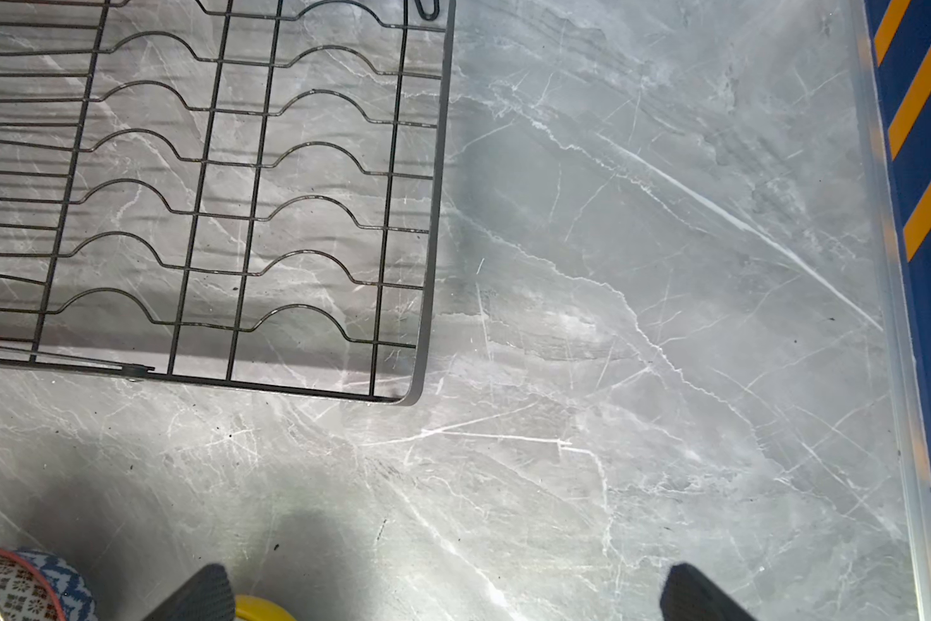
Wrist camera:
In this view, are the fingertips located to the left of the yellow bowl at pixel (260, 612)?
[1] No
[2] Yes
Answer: [1] No
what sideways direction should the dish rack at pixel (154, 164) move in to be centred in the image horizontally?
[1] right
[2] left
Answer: [1] right
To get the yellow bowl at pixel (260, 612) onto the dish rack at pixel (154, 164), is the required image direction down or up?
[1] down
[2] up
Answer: [2] up
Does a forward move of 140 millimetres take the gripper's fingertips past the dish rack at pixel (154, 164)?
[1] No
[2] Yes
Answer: [1] No
